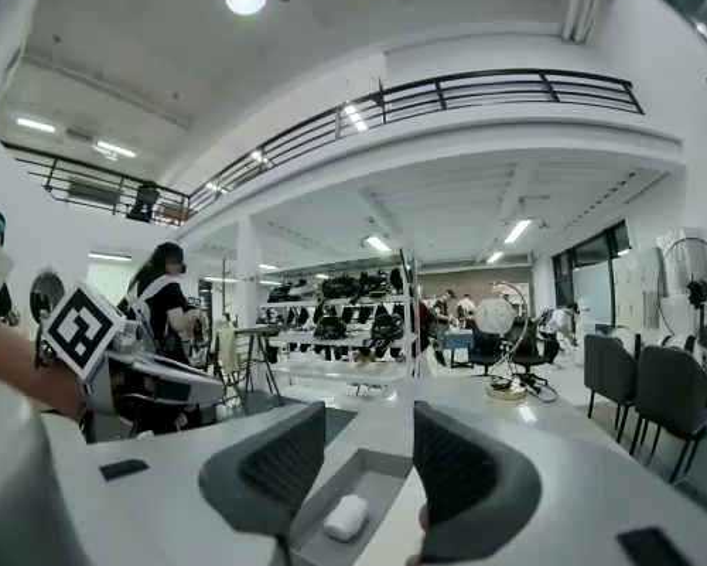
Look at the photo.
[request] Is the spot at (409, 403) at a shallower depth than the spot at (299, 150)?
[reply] Yes
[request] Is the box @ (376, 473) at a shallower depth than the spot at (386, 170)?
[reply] Yes
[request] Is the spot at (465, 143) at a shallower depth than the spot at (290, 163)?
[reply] Yes
